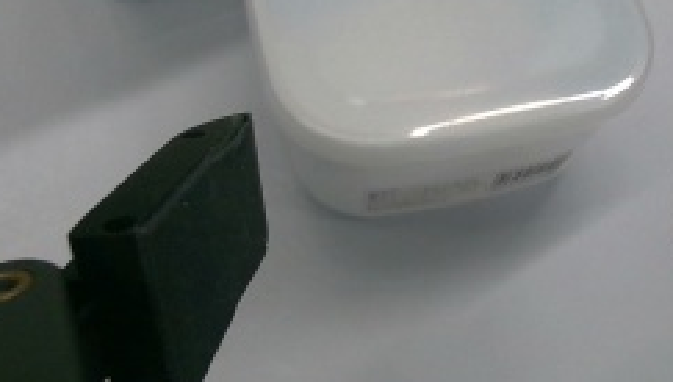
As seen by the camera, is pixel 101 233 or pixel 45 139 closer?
pixel 101 233

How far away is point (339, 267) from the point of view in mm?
202

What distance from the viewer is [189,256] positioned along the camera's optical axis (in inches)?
3.34

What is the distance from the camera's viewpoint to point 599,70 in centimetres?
15.6

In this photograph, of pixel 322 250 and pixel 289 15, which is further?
pixel 322 250

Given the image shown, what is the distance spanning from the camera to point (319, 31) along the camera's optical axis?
16.4 cm

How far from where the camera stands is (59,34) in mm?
243

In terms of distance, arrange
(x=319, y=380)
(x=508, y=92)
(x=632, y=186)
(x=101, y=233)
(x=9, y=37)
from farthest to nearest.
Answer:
(x=9, y=37)
(x=632, y=186)
(x=319, y=380)
(x=508, y=92)
(x=101, y=233)

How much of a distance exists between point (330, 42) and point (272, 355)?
0.096m

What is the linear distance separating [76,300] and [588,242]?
0.566ft

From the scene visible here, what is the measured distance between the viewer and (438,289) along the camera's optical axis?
0.198 metres

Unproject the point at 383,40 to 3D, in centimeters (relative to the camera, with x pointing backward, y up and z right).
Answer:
(-16.2, 4.1, 1.3)

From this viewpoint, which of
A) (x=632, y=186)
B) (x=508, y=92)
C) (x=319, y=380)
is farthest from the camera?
(x=632, y=186)

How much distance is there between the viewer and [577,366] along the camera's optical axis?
7.33 inches

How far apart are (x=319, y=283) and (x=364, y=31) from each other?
8.3 cm

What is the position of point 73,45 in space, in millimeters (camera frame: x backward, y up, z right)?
(-241, 55, -97)

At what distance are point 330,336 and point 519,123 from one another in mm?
89

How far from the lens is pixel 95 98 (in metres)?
0.231

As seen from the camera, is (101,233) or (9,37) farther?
(9,37)

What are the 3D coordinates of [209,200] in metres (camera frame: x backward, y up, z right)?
(-0.090, -0.001, -0.018)

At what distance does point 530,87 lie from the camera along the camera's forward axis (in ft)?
0.508
